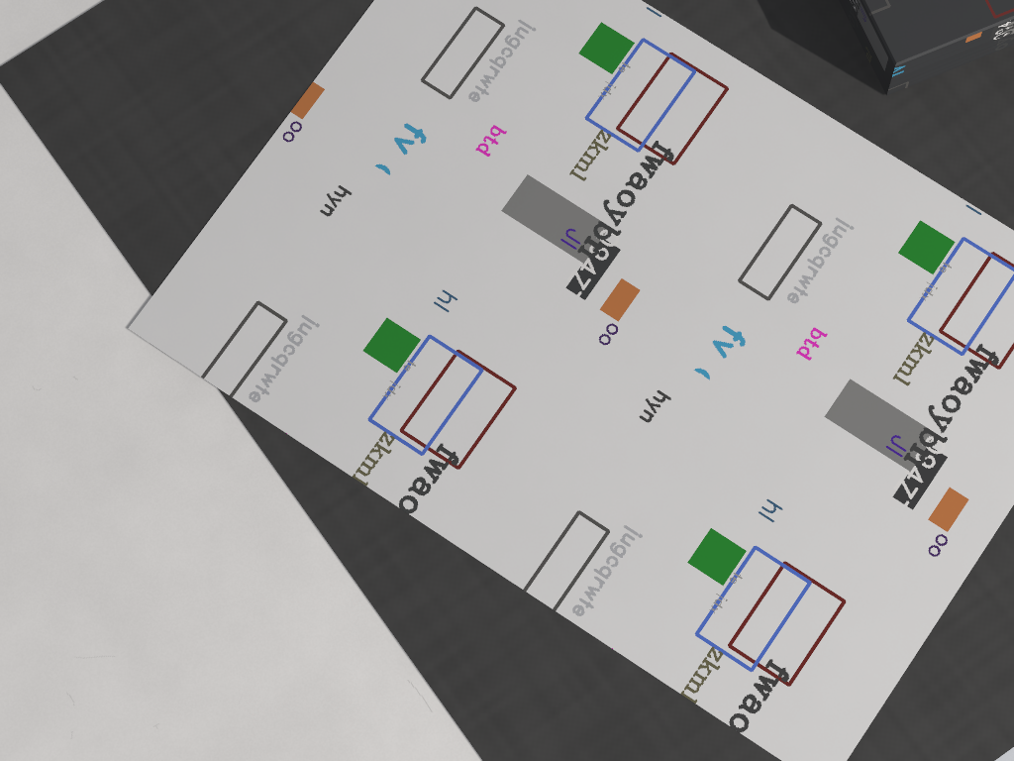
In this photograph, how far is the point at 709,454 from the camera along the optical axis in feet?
3.675

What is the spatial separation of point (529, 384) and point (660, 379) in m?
0.047

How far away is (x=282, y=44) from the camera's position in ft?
3.830

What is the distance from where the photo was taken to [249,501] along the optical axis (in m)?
1.116

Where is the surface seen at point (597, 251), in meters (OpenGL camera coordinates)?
(0.033, 0.047, -1.143)

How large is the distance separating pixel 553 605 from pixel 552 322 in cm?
10.4

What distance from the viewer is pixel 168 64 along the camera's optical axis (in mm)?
1165

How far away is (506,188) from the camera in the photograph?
1150 millimetres

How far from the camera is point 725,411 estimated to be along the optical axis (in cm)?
112.5

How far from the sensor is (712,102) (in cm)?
116.0

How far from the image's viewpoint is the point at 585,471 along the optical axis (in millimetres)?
1119

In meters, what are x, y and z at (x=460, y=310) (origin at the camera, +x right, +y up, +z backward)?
(-0.017, 0.025, -1.136)

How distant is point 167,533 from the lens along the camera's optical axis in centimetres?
111.3

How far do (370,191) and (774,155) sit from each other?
148 mm

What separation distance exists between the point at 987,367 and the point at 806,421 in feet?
0.224

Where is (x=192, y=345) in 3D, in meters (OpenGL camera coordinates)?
(-0.113, 0.013, -1.133)

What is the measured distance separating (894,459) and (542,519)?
0.127 metres

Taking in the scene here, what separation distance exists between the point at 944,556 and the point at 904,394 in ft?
0.198
